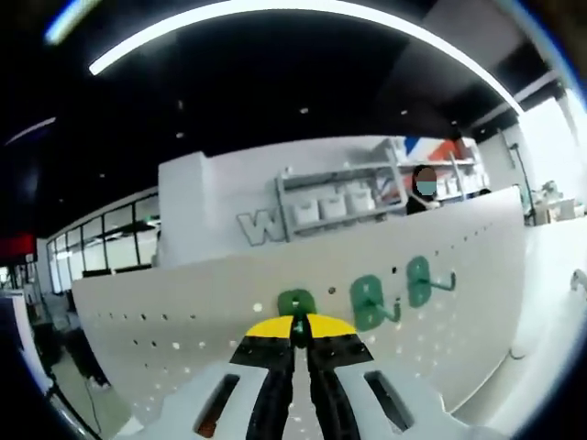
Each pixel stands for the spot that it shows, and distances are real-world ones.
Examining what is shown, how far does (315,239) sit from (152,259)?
2.664 m

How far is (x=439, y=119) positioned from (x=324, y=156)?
243.8 centimetres

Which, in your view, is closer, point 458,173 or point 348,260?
point 348,260

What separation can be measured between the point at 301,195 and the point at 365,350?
102.07 inches

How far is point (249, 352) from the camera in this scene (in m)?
0.065

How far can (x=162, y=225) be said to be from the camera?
2.149m

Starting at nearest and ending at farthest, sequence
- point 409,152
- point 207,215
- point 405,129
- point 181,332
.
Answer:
point 181,332
point 207,215
point 405,129
point 409,152

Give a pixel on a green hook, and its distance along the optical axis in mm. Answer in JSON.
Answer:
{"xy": [295, 303], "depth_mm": 121}

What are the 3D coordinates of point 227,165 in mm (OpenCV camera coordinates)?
(-998, -840, 2590)

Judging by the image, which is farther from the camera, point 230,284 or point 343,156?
point 343,156

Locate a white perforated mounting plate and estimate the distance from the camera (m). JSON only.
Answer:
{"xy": [183, 312], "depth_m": 0.115}

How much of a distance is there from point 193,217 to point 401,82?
325.7 centimetres

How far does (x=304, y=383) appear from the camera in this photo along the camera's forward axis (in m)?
0.118

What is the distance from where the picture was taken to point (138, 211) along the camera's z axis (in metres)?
2.749

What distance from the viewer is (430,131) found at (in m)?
2.832

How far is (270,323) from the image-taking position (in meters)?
0.096

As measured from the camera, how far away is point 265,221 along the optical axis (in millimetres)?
2582

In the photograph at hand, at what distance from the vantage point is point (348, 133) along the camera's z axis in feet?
8.938

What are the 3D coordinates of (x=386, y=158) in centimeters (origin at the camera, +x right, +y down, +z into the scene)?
(127.7, -93.5, 245.0)
